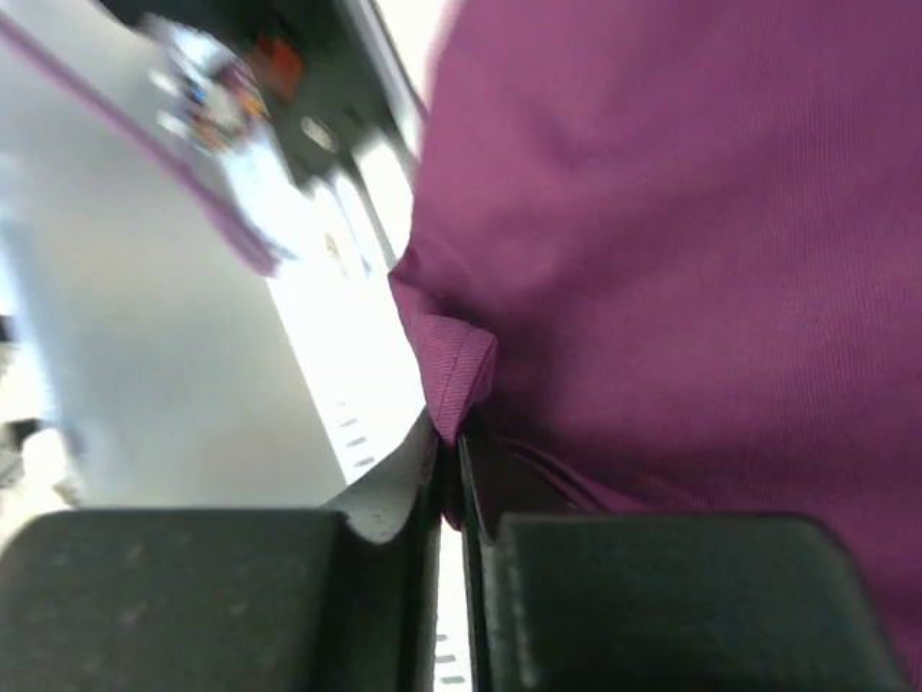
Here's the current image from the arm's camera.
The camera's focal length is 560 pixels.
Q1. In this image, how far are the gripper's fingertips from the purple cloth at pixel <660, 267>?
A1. 7.3 centimeters from the fingertips.

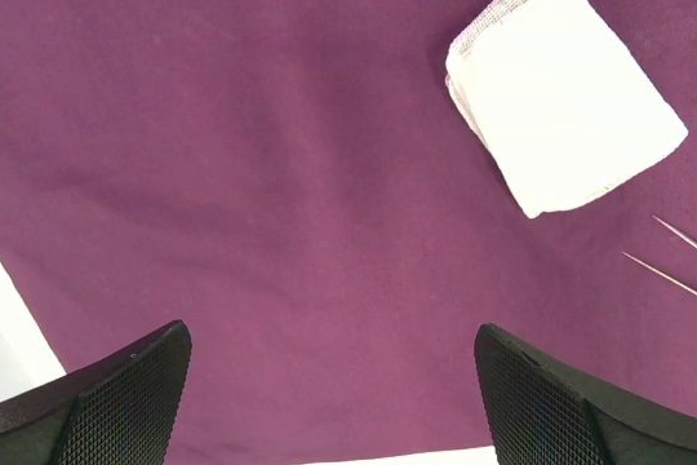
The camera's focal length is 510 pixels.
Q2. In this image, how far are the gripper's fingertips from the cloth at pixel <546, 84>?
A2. 10.2 centimeters from the fingertips.

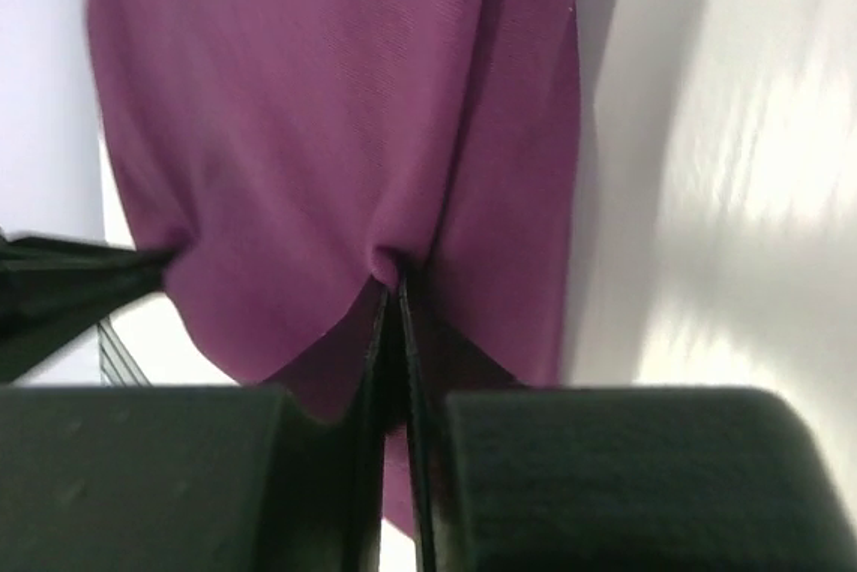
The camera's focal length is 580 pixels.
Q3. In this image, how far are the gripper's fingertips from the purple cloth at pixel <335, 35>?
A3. 7.5 centimeters from the fingertips.

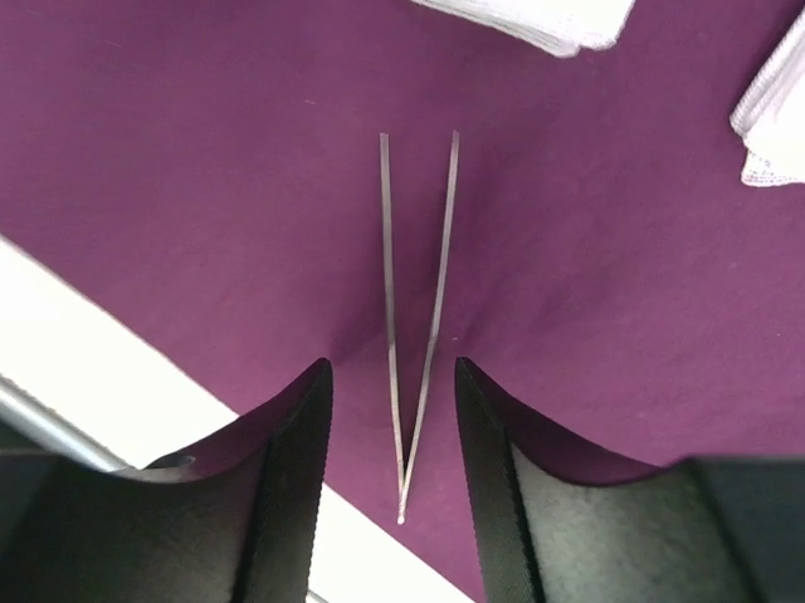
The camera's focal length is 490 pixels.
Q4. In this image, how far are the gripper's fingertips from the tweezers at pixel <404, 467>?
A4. 4.5 centimeters from the fingertips.

